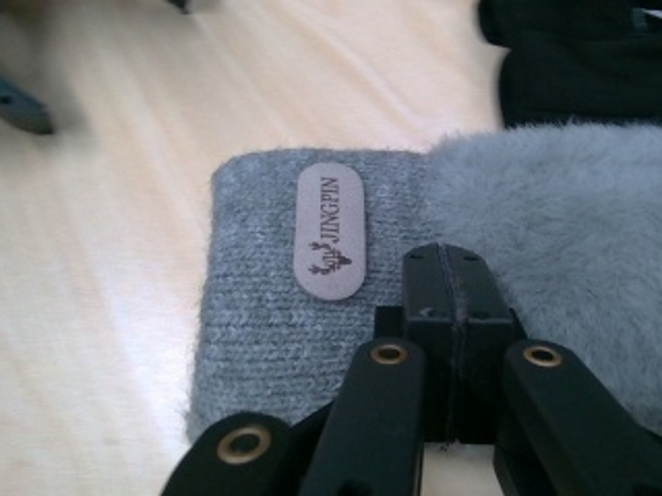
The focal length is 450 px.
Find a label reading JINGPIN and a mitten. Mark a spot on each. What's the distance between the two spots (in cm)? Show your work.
Label reading JINGPIN: pixel (329, 230), depth ≈ 12.3 cm
Mitten: pixel (617, 269), depth ≈ 10.9 cm
Gap across the image ≈ 7.3 cm
Depth gap = 12.3 - 10.9 = 1.4 cm
Straight-line distance = √(gap across the image² + depth gap²) = √(7.3² + 1.4²) = 7.4 cm
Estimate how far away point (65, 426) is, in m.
0.126
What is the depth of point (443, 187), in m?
0.140
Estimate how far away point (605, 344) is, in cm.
10.0
